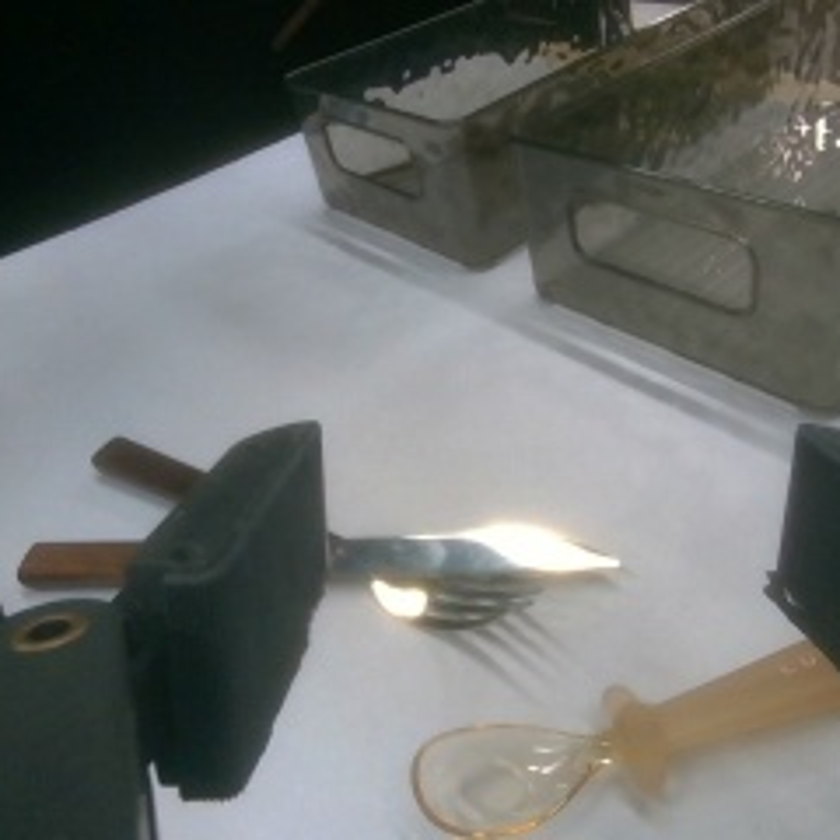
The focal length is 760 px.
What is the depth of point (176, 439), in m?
0.32
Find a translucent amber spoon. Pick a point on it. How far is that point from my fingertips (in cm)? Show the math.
Where the fingertips would meet: pixel (545, 465), depth ~ 11.2 cm
Translucent amber spoon: pixel (498, 775), depth ~ 19.1 cm
Forward = object depth - fingertip depth = 19.1 - 11.2 = 7.9 cm
Right of the fingertips ~ -0.5 cm
Down from the fingertips ~ 8.3 cm
Distance = sqrt(forward**2 + right**2 + down**2) = sqrt(7.9**2 + (-0.5)**2 + 8.3**2) = 11.5 cm
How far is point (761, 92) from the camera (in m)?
0.42
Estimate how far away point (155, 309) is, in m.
0.41
